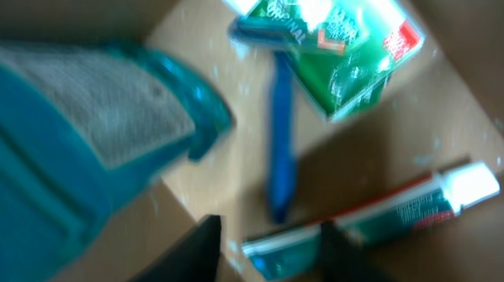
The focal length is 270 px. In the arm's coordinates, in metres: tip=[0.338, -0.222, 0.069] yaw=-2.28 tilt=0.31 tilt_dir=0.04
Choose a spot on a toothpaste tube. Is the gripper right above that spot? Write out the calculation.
Toothpaste tube: pixel (431, 201)
Going straight down, the gripper lands at: (291, 164)
Offset right in the image: about 0.078 m
Offset up in the image: about -0.015 m
Image right, in the arm's axes = (cos(yaw), sin(yaw)) = (cos(-2.28), sin(-2.28)) = (-0.651, -0.759)
Image up, in the arm's axes = (-sin(yaw), cos(yaw)) = (0.759, -0.651)
Move = offset right * image right + offset up * image up = 0.078 * (-0.651, -0.759) + (-0.015) * (0.759, -0.651) = (-0.062, -0.049) m
Goal = tip + move = (0.338, -0.222) + (-0.062, -0.049) = (0.276, -0.271) m
Length of the move = sqrt((-0.062)^2 + (-0.049)^2) = 0.079 m
Lined up (within 0.02 m)? 0.079 >= 0.02, so no
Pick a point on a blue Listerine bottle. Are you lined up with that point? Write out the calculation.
Blue Listerine bottle: pixel (109, 110)
Going straight down, the gripper lands at: (291, 164)
Offset right in the image: about -0.052 m
Offset up in the image: about 0.041 m
Image right, in the arm's axes = (cos(yaw), sin(yaw)) = (cos(-2.28), sin(-2.28)) = (-0.651, -0.759)
Image up, in the arm's axes = (-sin(yaw), cos(yaw)) = (0.759, -0.651)
Move = offset right * image right + offset up * image up = -0.052 * (-0.651, -0.759) + 0.041 * (0.759, -0.651) = (0.065, 0.013) m
Goal = tip + move = (0.338, -0.222) + (0.065, 0.013) = (0.403, -0.209) m
Length of the move = sqrt(0.065^2 + 0.013^2) = 0.066 m
Lined up (within 0.02 m)? 0.066 >= 0.02, so no
